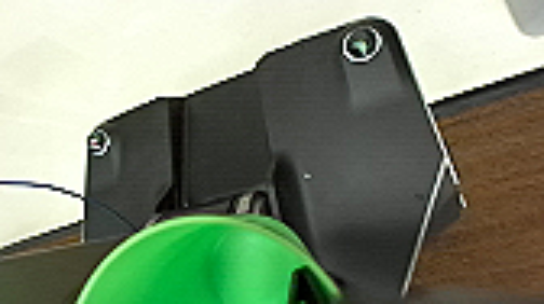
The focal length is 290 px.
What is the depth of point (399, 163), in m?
0.383
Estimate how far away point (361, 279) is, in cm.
36.3
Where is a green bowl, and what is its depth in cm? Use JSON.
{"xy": [205, 263], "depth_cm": 16.9}
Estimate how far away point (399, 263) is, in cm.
35.2
